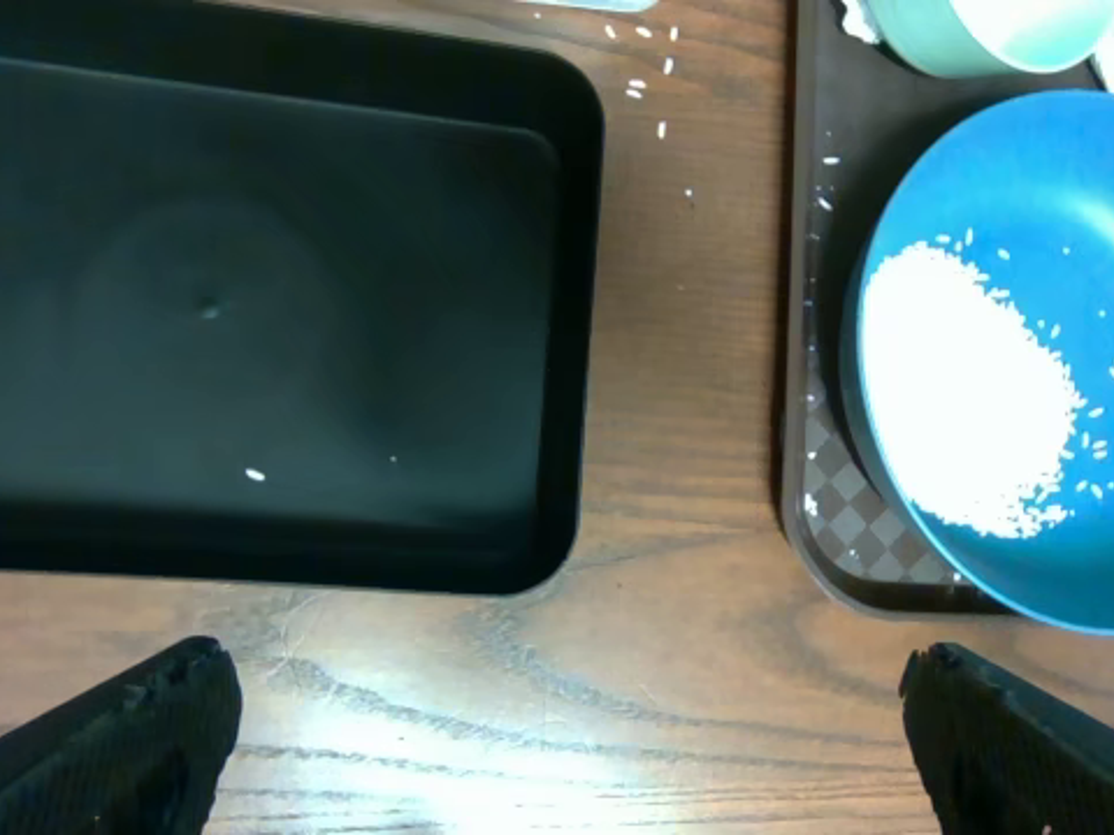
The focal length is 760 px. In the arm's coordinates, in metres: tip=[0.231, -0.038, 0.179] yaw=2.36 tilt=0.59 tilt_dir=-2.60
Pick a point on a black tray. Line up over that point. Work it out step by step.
Black tray: pixel (210, 221)
Going straight down, the gripper lands at: (482, 570)
Gap right in the picture ≈ -0.101 m
Gap up in the picture ≈ 0.122 m
Picture right, in the arm's axes = (cos(yaw), sin(yaw)) = (cos(2.36), sin(2.36)) = (-0.710, 0.704)
Picture up, in the arm's axes = (-sin(yaw), cos(yaw)) = (-0.704, -0.710)
Move = gap right * picture right + gap up * picture up = -0.101 * (-0.710, 0.704) + 0.122 * (-0.704, -0.710) = (-0.014, -0.158) m
Target = tip + move = (0.231, -0.038) + (-0.014, -0.158) = (0.217, -0.196) m
Distance to move = sqrt((-0.014)^2 + (-0.158)^2) = 0.159 m
Lined up to begin with (within 0.02 m)? 0.159 >= 0.02, so no
